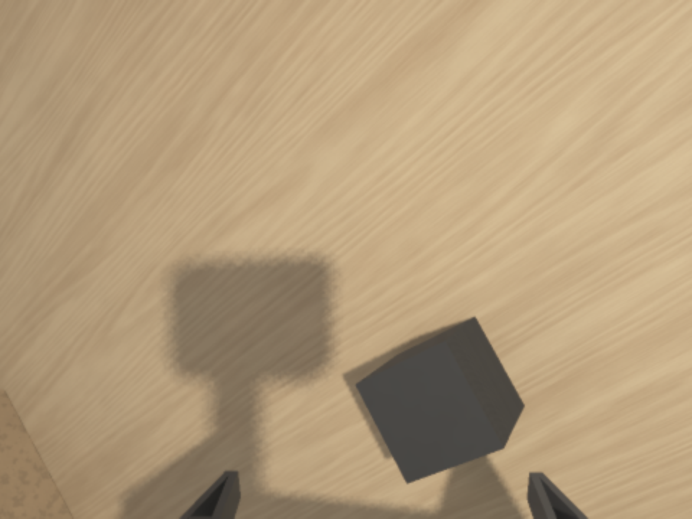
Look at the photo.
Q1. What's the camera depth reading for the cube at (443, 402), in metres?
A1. 0.162 metres

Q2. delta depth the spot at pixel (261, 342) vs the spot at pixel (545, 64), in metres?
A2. 0.064 metres

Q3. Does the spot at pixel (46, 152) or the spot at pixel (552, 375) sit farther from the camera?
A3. the spot at pixel (46, 152)

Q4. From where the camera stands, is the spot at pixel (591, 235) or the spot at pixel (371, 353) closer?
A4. the spot at pixel (591, 235)

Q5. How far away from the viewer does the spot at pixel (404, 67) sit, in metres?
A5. 0.191 metres

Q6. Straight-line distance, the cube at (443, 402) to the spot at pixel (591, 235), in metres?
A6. 0.069 metres

